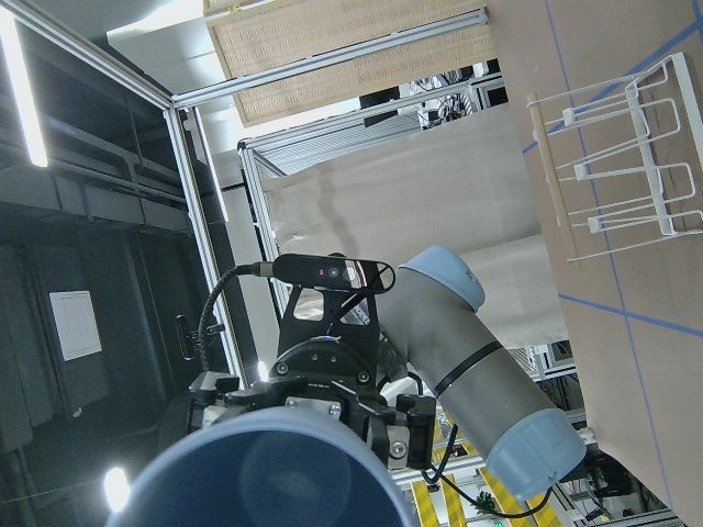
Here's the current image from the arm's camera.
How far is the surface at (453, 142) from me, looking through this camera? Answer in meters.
1.857
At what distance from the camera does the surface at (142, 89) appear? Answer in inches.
48.4
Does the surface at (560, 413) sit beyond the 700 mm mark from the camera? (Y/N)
N
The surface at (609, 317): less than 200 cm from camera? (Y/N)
Y
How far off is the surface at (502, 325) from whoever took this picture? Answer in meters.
1.826
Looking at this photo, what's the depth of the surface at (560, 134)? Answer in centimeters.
107.7
